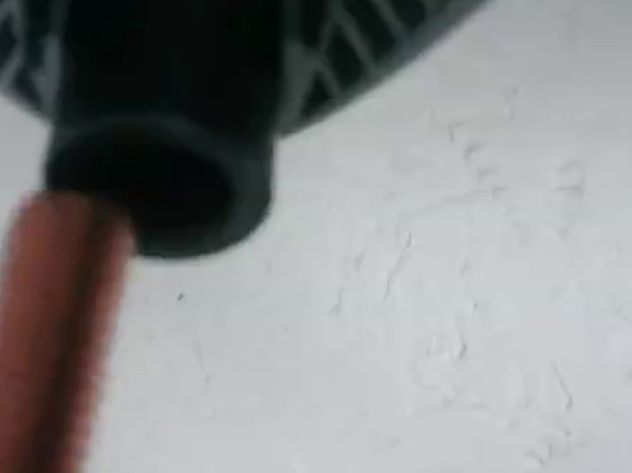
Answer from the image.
**Distance of the surface at (219, 349) relative to the surface at (276, 396)?**
27mm

**Farther one, the surface at (232, 355) or the surface at (155, 85)?**
the surface at (232, 355)

**Can you tell how far the surface at (219, 349) is from the camera?**
238mm

**Depth of the surface at (185, 357) from the viewer?**
238mm

